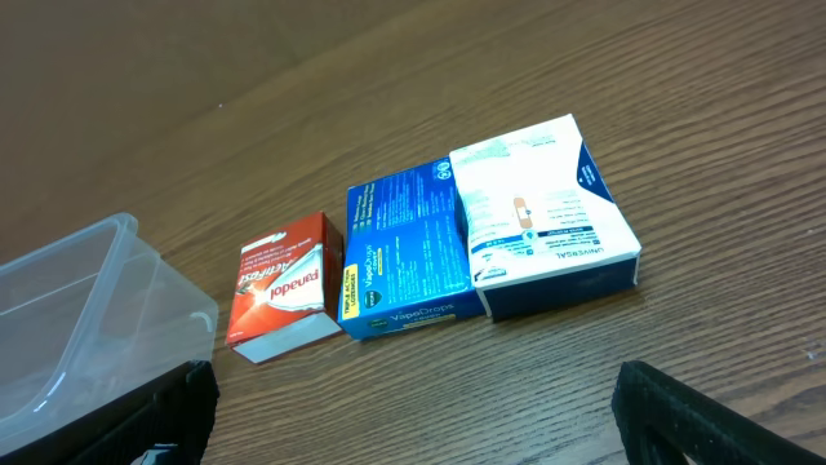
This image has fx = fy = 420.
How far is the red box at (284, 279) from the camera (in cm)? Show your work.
Real size ≈ 8.5 cm
Endpoints: (282, 353), (287, 226)
Apparent size = √((287 - 282)² + (353 - 226)²) = 127 px
Distance from the camera = focal length × real size / apparent size = 420 × 8.5 / 127 = 28.1 cm
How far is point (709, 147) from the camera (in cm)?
25.2
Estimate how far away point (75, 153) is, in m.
0.62
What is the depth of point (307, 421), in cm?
24.1
